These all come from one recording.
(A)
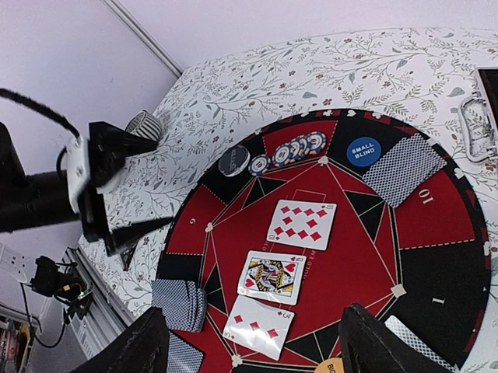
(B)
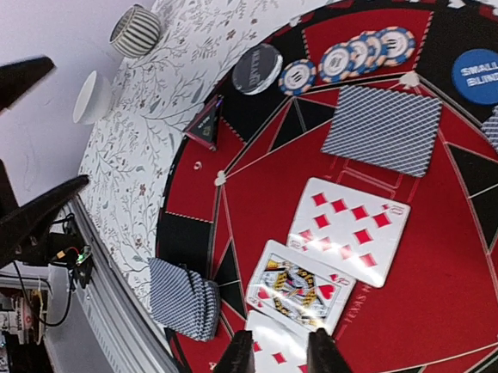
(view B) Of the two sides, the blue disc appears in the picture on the right.
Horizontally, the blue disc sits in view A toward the right.
